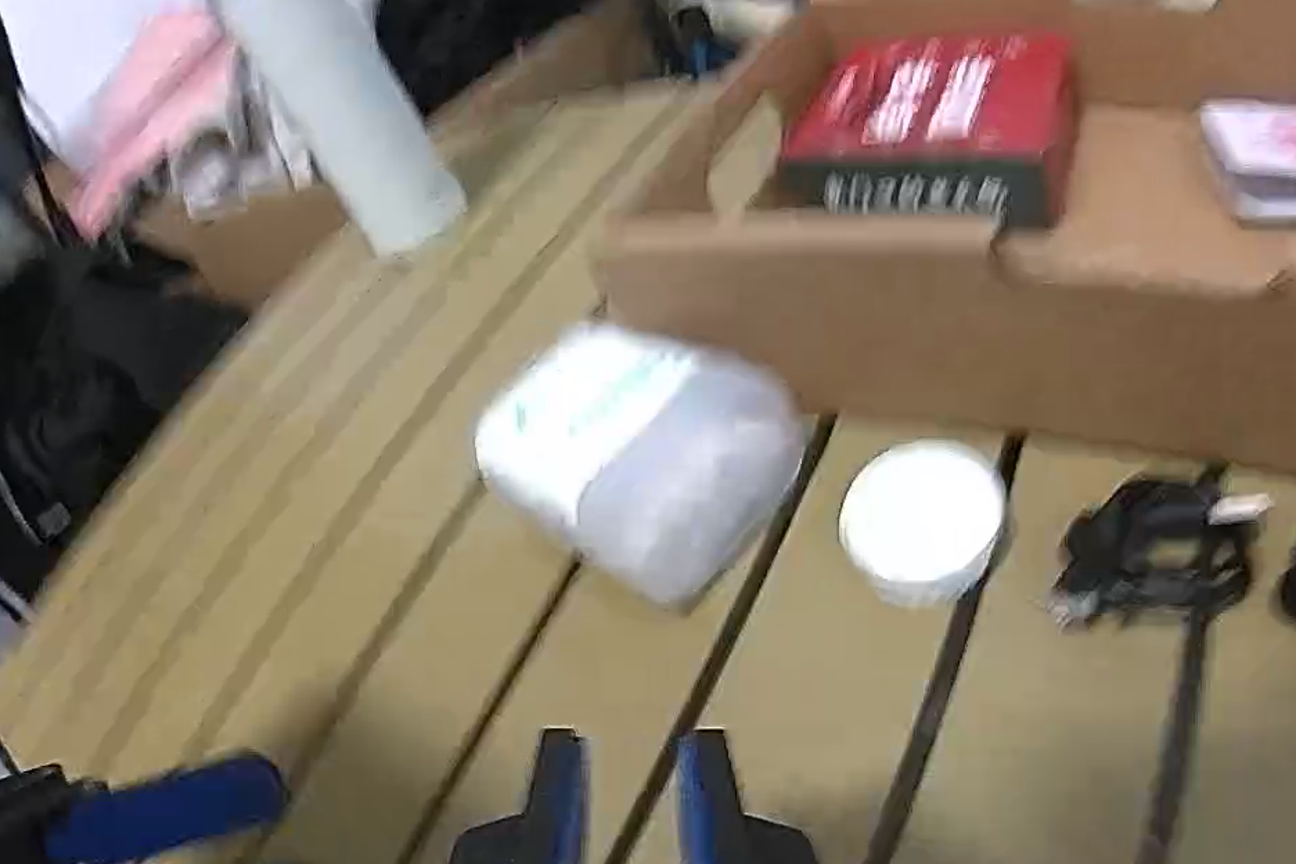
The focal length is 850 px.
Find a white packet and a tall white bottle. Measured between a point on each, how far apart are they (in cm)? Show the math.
White packet: at (634, 454), depth ≈ 21.8 cm
Tall white bottle: at (337, 81), depth ≈ 38.4 cm
Offset in the image plane ≈ 26.7 cm
Depth offset = 38.4 − 21.8 = 16.6 cm
Straight-line distance = √(offset in the image plane² + depth offset²) = √(26.7² + 16.6²) = 31.4 cm
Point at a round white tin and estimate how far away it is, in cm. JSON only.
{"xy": [921, 517], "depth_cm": 20.3}
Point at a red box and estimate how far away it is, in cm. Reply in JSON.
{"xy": [932, 115], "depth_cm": 27.8}
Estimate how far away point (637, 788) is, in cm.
20.4
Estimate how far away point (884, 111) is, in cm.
29.1
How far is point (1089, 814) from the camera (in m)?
0.155
